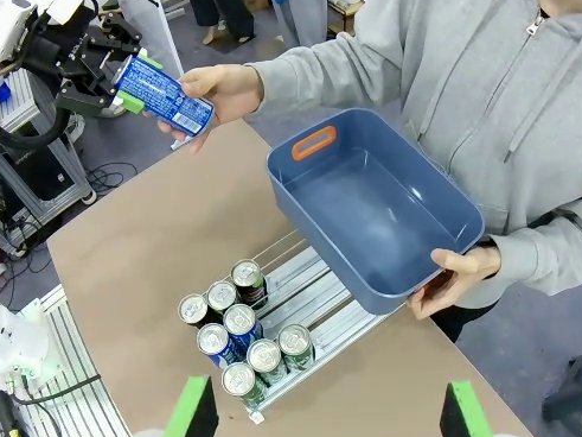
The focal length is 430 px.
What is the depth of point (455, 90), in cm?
54.7
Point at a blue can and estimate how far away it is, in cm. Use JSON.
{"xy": [147, 88], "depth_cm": 43.6}
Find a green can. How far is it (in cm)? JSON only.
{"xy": [294, 340], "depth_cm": 64.7}
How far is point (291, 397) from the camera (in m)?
0.74
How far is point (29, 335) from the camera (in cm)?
85.1
